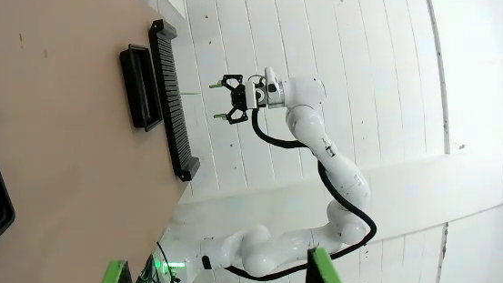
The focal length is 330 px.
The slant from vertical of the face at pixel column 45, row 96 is 90 degrees.
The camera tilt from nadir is 89 degrees.
